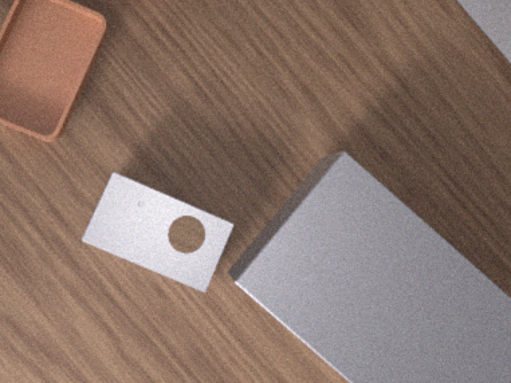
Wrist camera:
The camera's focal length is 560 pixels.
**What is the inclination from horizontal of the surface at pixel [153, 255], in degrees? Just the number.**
0

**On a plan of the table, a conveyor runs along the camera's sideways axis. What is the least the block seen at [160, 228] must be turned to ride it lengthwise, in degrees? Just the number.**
23

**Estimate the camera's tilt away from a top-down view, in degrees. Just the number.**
8

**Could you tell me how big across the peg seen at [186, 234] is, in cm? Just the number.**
2.3

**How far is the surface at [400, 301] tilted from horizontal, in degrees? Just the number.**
0

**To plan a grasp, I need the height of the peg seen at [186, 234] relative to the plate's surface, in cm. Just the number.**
0.7

